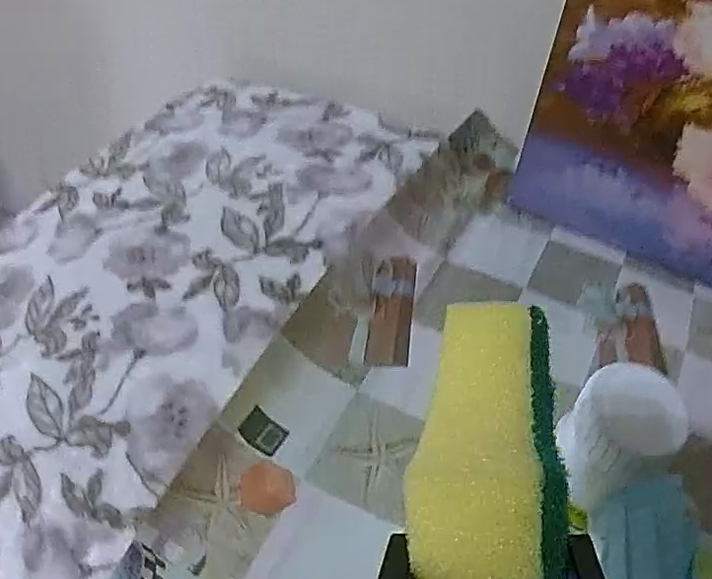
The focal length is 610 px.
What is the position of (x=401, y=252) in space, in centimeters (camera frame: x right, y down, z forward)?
(3.2, -2.7, 43.0)

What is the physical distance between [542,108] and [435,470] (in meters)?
0.396

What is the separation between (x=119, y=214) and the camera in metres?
0.489

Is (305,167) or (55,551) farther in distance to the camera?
(305,167)

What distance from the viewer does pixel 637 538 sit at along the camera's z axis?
20.0 centimetres

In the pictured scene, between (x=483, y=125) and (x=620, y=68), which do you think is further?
(x=483, y=125)

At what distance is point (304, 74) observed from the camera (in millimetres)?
628

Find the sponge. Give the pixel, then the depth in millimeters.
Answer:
(482, 500), 96 millimeters

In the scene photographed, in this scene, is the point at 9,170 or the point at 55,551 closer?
the point at 55,551

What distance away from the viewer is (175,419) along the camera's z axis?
1.137 feet

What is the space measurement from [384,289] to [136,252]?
0.200 meters

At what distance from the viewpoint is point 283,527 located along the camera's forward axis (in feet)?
0.966

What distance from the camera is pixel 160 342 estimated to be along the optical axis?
0.389 metres

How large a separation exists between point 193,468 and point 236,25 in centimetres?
51.8

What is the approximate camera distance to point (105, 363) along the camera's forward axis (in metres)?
0.378

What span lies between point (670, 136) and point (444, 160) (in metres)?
0.182

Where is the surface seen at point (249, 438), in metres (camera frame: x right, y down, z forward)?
(-0.060, 0.079, 0.322)

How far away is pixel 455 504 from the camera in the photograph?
0.319ft
